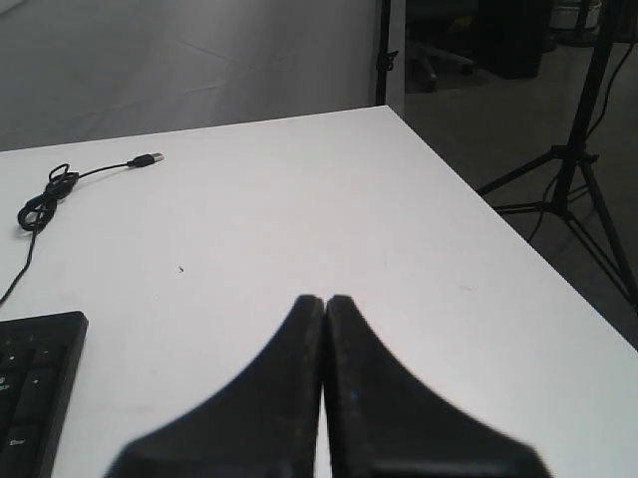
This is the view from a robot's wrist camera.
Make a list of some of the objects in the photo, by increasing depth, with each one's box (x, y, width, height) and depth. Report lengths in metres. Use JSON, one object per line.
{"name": "black keyboard", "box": [0, 312, 88, 166], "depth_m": 0.310}
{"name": "black tripod stand", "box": [375, 0, 24, 106], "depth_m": 1.088}
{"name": "black tripod stand", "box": [478, 0, 160, 313], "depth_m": 1.235}

